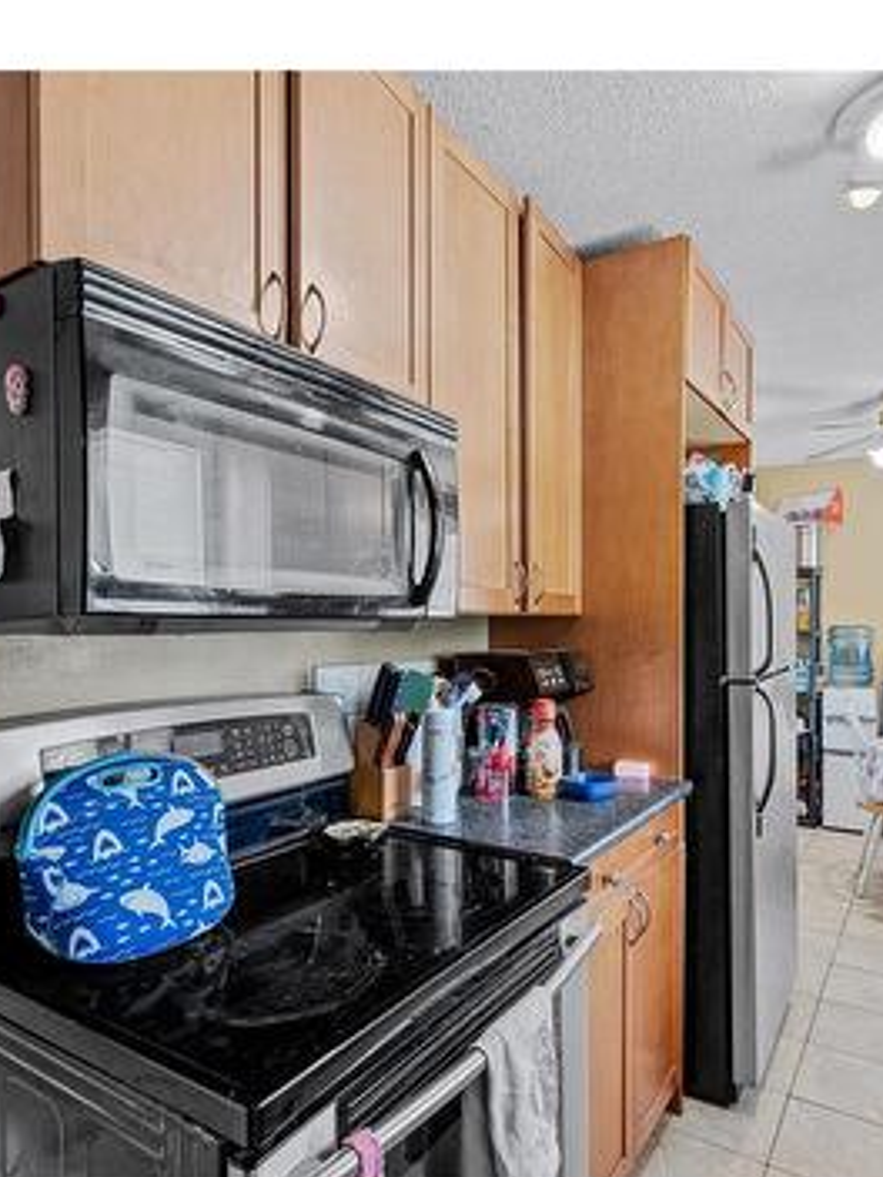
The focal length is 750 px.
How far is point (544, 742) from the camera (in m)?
1.744
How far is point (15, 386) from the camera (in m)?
0.843
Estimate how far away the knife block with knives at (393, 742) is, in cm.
153.0
